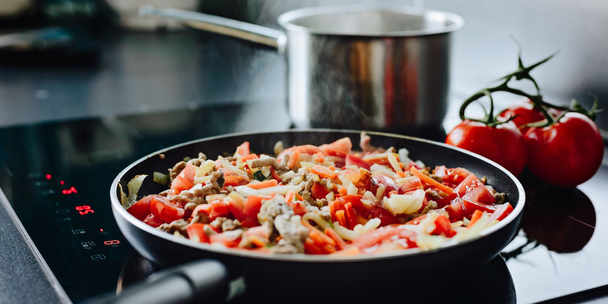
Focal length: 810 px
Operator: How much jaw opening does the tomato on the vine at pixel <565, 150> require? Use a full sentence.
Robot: Side to side, the width of the tomato on the vine at pixel <565, 150> is about 2.5 inches.
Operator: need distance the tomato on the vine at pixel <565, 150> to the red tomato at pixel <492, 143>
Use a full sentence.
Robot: The direct distance between the tomato on the vine at pixel <565, 150> and the red tomato at pixel <492, 143> works out to 2.3 inches.
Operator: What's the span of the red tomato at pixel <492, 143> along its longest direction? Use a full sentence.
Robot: The span of the red tomato at pixel <492, 143> along its longest direction is 2.5 inches.
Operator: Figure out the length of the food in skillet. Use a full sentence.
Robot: The object referred to as the food in skillet is roughly 10.1 inches long.
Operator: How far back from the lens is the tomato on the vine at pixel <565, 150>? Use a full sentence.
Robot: The estimated depth of the tomato on the vine at pixel <565, 150> from the camera is 25.5 inches.
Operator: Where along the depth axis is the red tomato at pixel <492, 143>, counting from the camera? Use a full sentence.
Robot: Seen from the camera, the red tomato at pixel <492, 143> lies at a depth of 26.0 inches.
